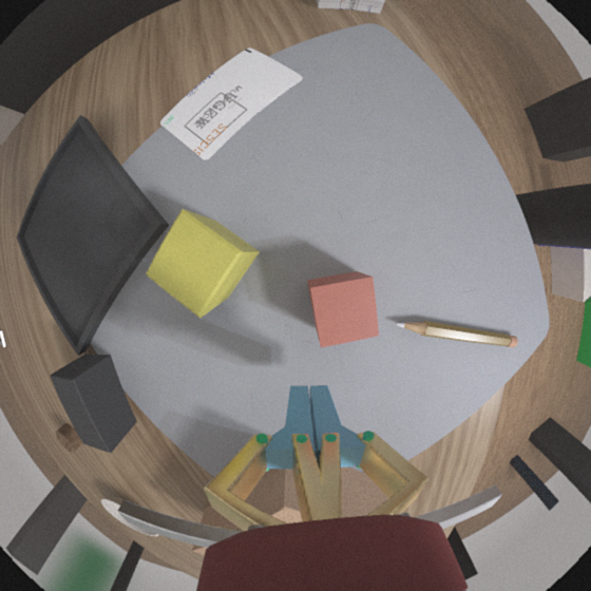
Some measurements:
Of the cylinder at <69, 438> and the card at <228, 100>, the one farther from the camera is the cylinder.
Subtracting the depth of the block at <201, 262> from that of the tray at <86, 232> gives 39 millimetres.
The box at <94, 401> is at a depth of 116 millimetres.
In this image, the depth of the pencil at <460, 334> is roughly 134 millimetres.
